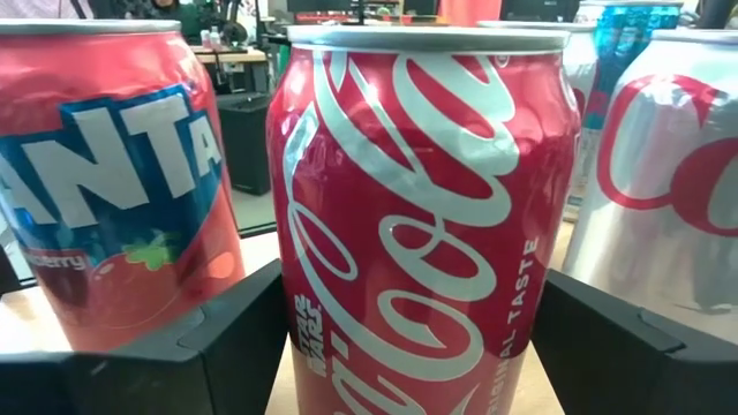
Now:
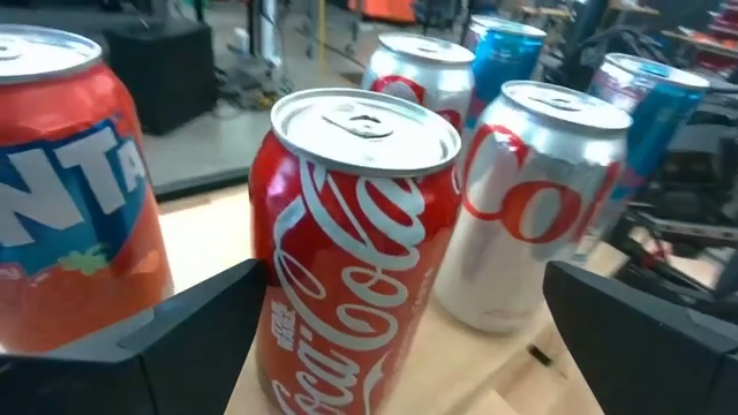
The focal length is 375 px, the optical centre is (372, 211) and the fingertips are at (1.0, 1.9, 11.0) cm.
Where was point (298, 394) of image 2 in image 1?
out of view
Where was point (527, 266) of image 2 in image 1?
[722, 274]
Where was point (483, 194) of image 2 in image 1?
[637, 173]
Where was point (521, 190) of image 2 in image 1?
[708, 155]
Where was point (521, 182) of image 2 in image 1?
[708, 143]
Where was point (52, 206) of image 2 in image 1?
[116, 180]
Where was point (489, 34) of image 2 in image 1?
[608, 9]
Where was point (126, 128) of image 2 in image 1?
[200, 102]
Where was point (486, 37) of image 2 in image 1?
[604, 14]
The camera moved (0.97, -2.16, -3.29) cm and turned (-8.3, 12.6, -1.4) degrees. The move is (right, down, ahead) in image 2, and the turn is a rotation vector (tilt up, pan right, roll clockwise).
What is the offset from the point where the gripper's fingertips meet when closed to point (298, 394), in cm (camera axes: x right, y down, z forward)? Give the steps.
In image 1: out of view, so can't triangulate
Depth ≈ 13.0 cm
Right of the camera = (x - centre x) * depth / focal length = (298 - 372) * 13.0 / 375 = -2.6 cm
Down from the camera = (y - centre y) * depth / focal length = (394 - 211) * 13.0 / 375 = 6.3 cm
From the fingertips = (right, down, depth) - fingertips = (-2.6, 6.3, 13.0) - (1.0, 1.9, 11.0) = (-3.6, 4.4, 2.0) cm
Between the fingers? no
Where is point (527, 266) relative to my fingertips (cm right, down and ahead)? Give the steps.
In image 1: (722, 274)
Lens distortion: small
With the camera's turn undone = (722, 274) rotated by (8.3, -12.6, 1.4) degrees = (588, 220)
Disparity in x = 588 - 527 = 61 px
Pixels from centre = 588 - 372 = 216 px
Depth = (focal length * move right - pixels from centre * move ahead) / disparity = (375 * 0.97 - 216 * (-3.29)) / 61 = (363.75 - (-710.64)) / 61 = 1074.39 / 61 = 17.6 cm
Right of the camera = (x - centre x) * depth / focal length = (527 - 372) * 17.6 / 375 = 7.3 cm
Down from the camera = (y - centre y) * depth / focal length = (266 - 211) * 17.6 / 375 = 2.6 cm
From the fingertips = (right, down, depth) - fingertips = (7.3, 2.6, 17.6) - (1.0, 1.9, 11.0) = (6.3, 0.7, 6.6) cm
Between the fingers? no
